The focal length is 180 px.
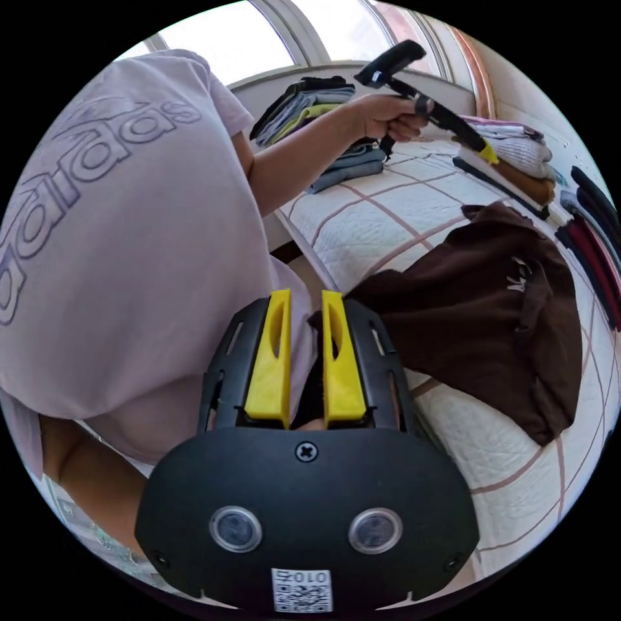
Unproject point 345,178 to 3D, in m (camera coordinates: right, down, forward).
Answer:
(0.115, -0.429, 0.464)

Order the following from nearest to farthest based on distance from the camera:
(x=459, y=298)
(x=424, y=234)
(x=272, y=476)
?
(x=272, y=476) < (x=459, y=298) < (x=424, y=234)

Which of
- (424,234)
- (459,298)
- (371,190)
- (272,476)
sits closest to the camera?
(272,476)

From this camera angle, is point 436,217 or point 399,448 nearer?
point 399,448

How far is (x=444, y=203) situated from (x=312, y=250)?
355mm

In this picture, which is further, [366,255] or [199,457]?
[366,255]

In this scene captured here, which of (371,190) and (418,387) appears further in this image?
(371,190)

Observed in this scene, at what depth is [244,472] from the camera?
0.039 meters

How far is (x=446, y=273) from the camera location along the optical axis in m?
0.211

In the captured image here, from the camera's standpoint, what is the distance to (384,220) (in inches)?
12.79

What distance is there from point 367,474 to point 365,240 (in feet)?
1.163

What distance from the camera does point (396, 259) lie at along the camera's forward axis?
0.898 ft

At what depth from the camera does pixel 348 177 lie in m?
0.464

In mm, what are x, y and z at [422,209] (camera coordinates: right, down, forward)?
(252, -235, 312)

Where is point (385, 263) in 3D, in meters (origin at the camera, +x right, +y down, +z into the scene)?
(0.129, -0.089, 0.282)

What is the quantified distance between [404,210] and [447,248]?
14.9 centimetres

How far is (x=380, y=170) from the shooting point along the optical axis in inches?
18.01

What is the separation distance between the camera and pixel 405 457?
41 millimetres

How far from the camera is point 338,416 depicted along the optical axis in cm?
6.1

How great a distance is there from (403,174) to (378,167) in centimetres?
8.7

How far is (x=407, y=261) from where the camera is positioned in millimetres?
262

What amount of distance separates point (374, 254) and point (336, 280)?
0.103m

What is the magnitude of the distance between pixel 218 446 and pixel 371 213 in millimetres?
439
